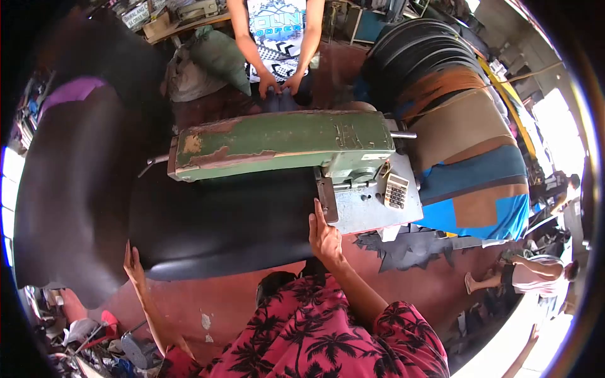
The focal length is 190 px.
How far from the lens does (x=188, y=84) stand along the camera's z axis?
1.24 meters

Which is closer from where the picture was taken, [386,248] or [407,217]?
[407,217]

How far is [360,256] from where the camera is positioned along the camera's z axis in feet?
4.43

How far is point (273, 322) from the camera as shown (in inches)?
13.39

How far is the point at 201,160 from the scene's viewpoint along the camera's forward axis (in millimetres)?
406

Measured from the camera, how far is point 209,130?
42.3 centimetres

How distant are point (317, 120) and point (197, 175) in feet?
1.05

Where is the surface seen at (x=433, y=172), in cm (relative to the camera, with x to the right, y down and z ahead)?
(66.0, -13.7, 77.8)

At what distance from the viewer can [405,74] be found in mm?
755

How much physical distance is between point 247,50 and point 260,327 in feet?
3.01

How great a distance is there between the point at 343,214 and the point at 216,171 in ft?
1.56

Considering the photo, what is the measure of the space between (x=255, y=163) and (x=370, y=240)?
117.7 centimetres

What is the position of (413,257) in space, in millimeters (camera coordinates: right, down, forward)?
(936, 474, 1344)

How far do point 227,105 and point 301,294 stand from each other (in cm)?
168.7

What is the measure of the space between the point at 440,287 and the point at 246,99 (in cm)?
266.1

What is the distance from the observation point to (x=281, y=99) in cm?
66.6

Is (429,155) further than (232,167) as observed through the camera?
Yes

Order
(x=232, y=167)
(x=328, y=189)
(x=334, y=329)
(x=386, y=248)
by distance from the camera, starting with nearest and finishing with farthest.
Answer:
(x=334, y=329)
(x=232, y=167)
(x=328, y=189)
(x=386, y=248)

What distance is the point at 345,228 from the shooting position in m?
0.70

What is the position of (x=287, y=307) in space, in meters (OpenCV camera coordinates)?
(-0.027, 0.252, 0.402)

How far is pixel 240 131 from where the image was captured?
428mm

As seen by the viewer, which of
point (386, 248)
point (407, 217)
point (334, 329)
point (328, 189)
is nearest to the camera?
point (334, 329)
